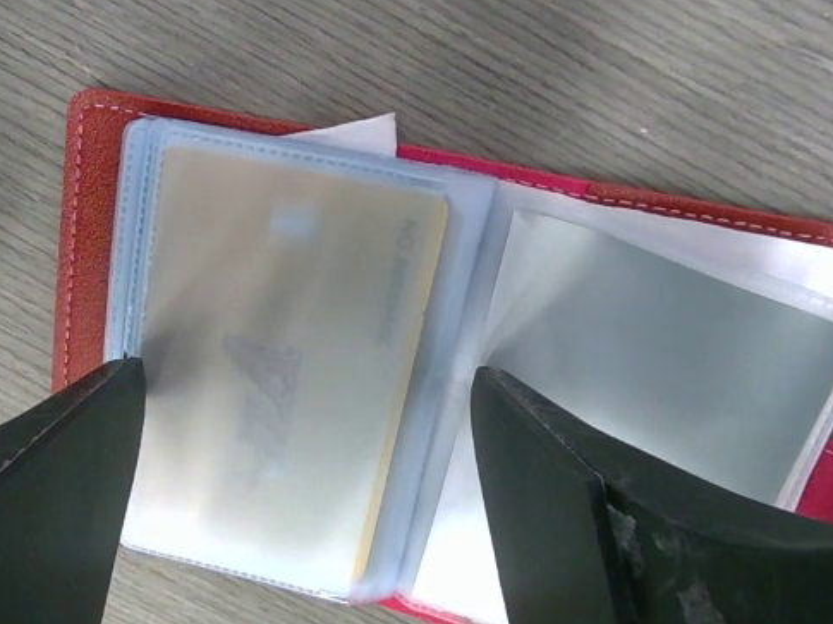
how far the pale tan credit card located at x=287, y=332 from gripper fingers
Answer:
1.1 cm
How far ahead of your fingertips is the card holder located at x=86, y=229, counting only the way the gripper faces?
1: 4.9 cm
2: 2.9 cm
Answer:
2
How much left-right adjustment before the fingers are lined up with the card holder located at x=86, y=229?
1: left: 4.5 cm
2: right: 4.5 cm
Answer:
1
